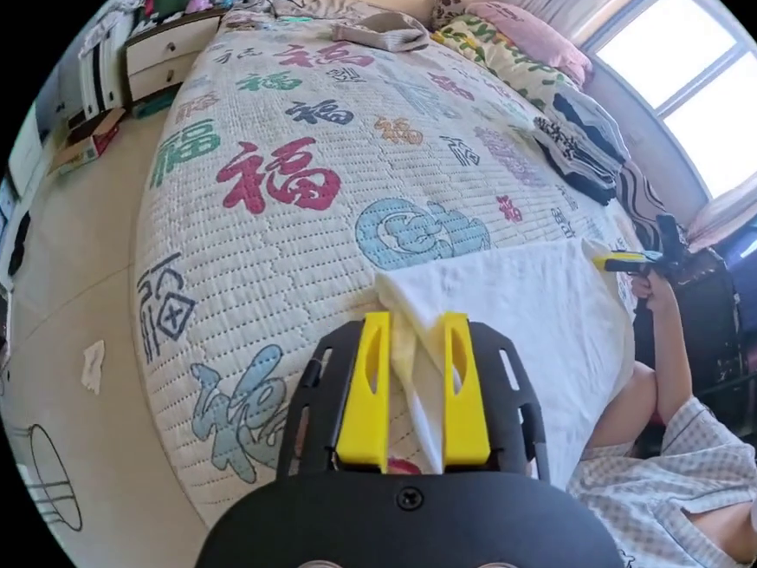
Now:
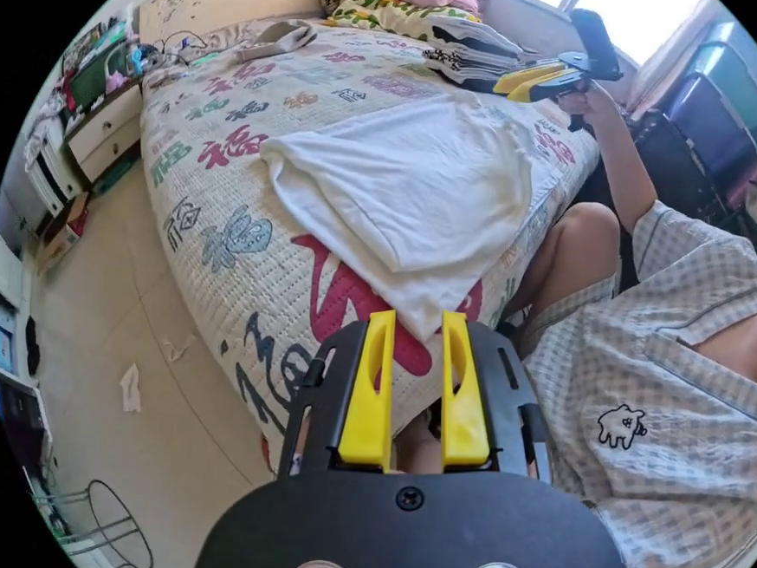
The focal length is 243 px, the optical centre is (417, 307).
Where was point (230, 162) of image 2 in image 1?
[267, 211]
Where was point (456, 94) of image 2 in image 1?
[563, 192]
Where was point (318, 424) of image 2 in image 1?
on the gripper
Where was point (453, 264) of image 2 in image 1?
hidden
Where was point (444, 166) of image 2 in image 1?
[556, 331]
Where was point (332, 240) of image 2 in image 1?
hidden
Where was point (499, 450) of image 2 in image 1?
on the gripper
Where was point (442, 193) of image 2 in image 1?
[551, 388]
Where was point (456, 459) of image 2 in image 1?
on the gripper
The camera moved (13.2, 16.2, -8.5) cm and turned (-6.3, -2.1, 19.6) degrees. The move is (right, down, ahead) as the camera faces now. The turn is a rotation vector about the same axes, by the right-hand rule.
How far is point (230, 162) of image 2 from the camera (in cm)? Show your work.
Match in image 1: (267, 211)
Lens distortion: too large to triangulate
Depth ≈ 26.1 cm
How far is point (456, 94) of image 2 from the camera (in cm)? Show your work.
Match in image 1: (563, 192)
Lens distortion: too large to triangulate
Depth ≈ 51.7 cm
